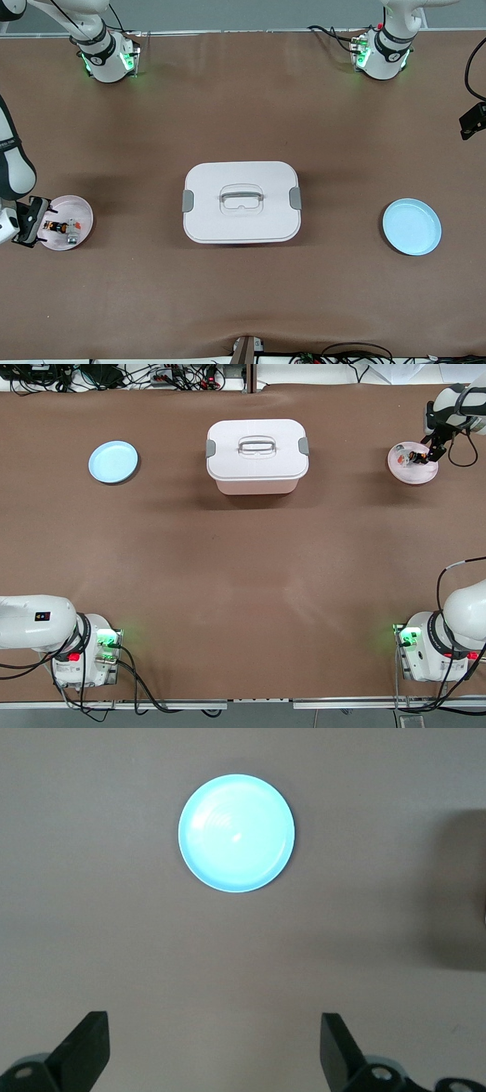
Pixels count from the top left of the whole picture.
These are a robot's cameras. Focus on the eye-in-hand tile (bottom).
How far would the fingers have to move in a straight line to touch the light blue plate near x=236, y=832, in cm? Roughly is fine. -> Looks like 45 cm.
